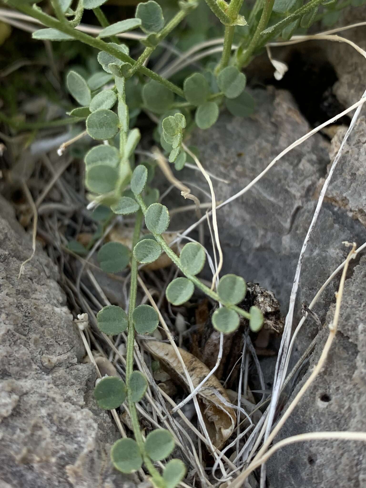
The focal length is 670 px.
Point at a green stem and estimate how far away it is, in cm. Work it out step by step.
Pixel: (186, 274)
Endpoints: (135, 196), (245, 318)
Size in pixels = √((245 - 135)² + (318 - 196)²) = 164 px
Physical size ≈ 3.2 cm
Depth = focal length · physical size / size in pixels = 670 · 3.2 / 164 = 13.1 cm
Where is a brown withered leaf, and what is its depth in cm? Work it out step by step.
Pixel: (205, 396)
Endpoints: (156, 340), (231, 433)
Size in pixels = √((231 - 156)² + (433 - 340)²) = 119 px
Physical size ≈ 2.6 cm
Depth = focal length · physical size / size in pixels = 670 · 2.6 / 119 = 14.6 cm
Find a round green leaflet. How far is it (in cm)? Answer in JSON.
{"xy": [78, 88], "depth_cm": 15.7}
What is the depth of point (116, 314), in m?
0.143
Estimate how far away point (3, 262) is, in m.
0.150
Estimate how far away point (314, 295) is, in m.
0.149
